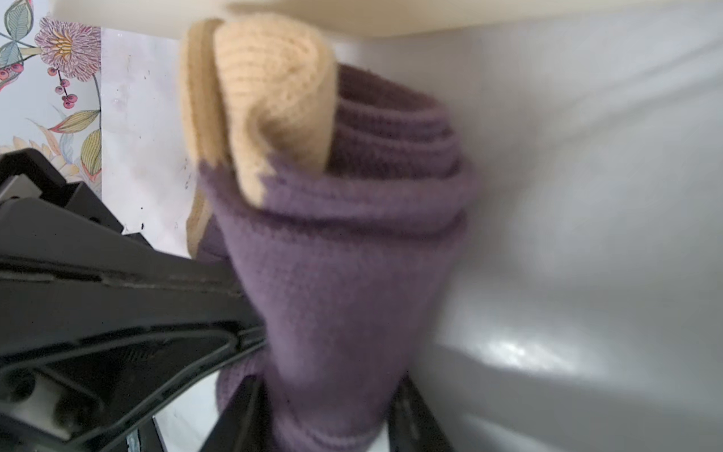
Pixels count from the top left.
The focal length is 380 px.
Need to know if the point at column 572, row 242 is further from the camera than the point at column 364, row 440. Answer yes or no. No
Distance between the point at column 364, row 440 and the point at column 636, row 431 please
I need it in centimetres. Approx. 5.0 cm
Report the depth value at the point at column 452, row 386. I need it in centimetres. Approx. 9.5 cm
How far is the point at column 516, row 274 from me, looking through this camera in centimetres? Approx. 7.9 cm
